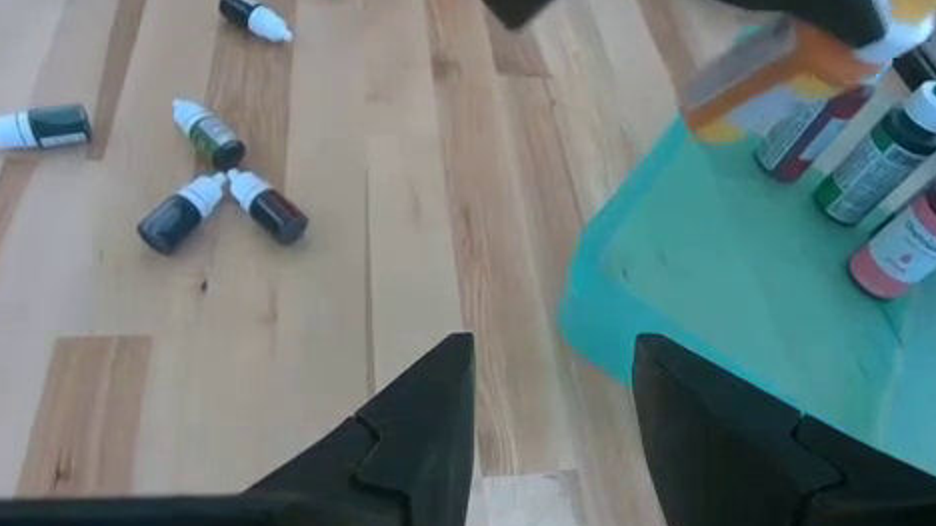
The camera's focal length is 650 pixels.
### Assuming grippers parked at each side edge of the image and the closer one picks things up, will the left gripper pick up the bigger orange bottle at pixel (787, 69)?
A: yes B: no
B

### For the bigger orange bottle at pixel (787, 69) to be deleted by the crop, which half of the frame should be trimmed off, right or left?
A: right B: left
A

